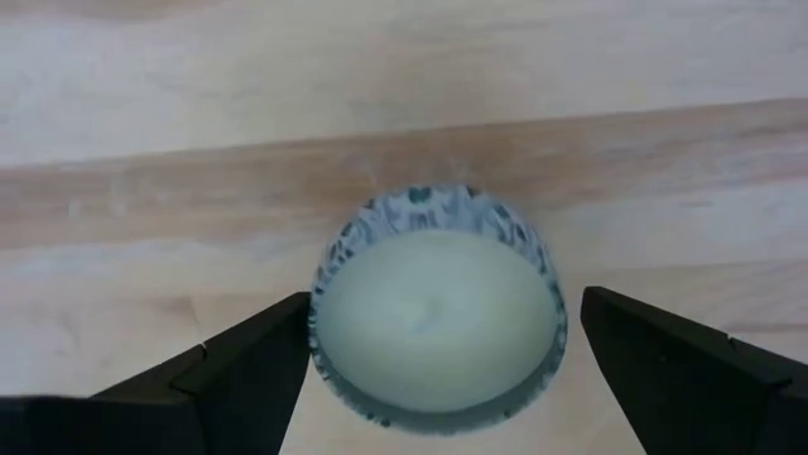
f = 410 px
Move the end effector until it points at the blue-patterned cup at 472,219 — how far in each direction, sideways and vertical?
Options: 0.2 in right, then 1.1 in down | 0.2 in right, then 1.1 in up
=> 0.2 in right, then 1.1 in up
